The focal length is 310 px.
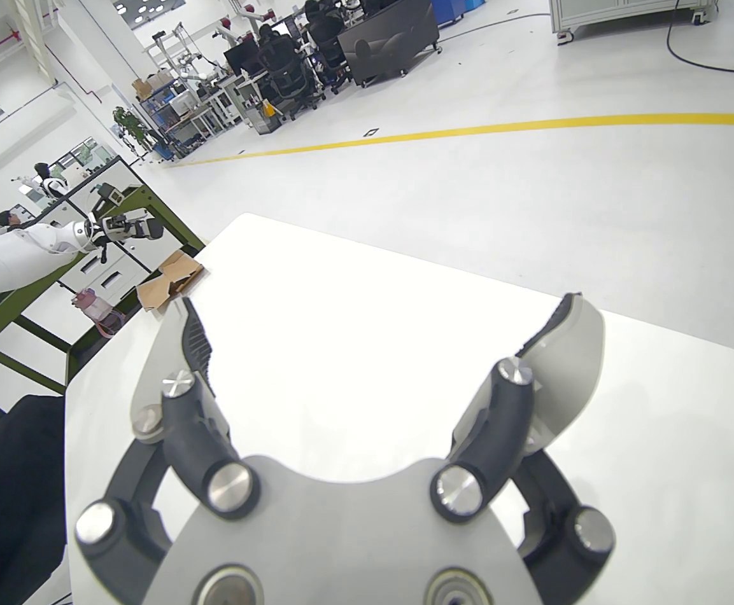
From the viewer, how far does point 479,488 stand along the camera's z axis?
5.9 centimetres

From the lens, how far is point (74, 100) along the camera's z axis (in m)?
4.976

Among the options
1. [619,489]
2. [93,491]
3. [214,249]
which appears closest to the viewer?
[619,489]

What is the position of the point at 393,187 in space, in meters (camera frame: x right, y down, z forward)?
(0.159, -0.711, 1.816)

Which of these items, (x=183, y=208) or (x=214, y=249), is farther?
(x=183, y=208)

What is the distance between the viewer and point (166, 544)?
65 mm

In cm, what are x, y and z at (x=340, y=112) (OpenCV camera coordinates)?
(-31.7, -220.5, 328.3)

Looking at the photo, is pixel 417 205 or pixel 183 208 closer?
pixel 417 205

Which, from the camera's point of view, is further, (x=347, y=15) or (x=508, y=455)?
(x=347, y=15)

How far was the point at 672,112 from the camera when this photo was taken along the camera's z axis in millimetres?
1202

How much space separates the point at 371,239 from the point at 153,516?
1569 mm

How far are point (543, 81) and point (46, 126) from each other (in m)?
7.928

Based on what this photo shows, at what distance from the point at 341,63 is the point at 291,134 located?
105.9cm

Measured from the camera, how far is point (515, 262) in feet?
3.659

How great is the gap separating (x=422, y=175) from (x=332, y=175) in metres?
0.866

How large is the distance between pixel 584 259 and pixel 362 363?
1.000 metres

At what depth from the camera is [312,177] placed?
246.6 centimetres

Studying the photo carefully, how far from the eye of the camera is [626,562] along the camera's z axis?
179 mm

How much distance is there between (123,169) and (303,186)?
1.288m

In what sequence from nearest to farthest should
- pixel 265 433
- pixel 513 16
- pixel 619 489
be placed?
pixel 619 489, pixel 265 433, pixel 513 16

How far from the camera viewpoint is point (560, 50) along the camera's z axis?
6.637ft

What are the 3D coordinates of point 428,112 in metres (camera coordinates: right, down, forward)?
(0.491, -1.541, 2.301)

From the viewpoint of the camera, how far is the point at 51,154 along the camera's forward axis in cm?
492.1
